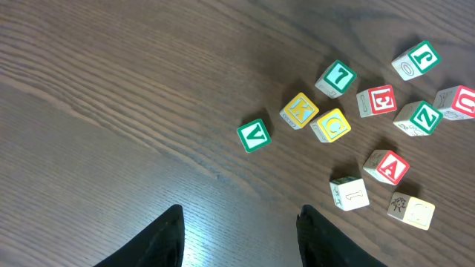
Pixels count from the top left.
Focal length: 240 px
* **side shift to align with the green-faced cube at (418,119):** 0.204 m to the right
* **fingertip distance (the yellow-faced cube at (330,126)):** 0.208 m
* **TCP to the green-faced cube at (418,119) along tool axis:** 0.181 m
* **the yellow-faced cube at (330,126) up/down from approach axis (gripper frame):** 0.039 m down
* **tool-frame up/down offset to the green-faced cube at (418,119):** 0.032 m down
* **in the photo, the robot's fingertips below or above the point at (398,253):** above
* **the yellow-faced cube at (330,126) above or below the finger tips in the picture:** above
